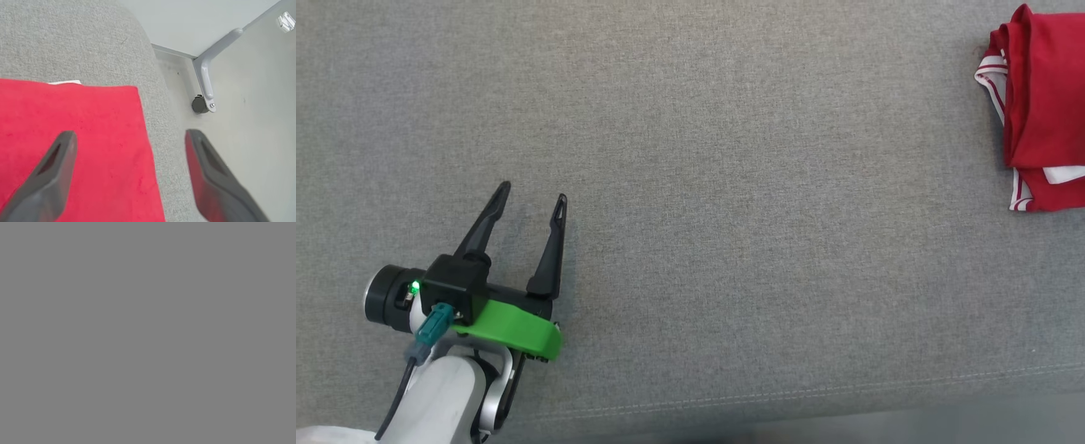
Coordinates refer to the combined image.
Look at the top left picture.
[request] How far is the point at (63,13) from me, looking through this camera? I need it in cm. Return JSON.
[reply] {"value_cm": 27.4}
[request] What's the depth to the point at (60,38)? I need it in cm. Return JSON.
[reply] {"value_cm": 25.4}
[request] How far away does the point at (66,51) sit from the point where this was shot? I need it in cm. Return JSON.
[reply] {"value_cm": 25.1}
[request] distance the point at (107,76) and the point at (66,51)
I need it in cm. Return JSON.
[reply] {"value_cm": 4.6}
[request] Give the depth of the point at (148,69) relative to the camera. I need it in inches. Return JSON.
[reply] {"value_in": 12.4}
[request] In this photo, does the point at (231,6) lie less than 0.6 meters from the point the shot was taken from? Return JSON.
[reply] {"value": false}
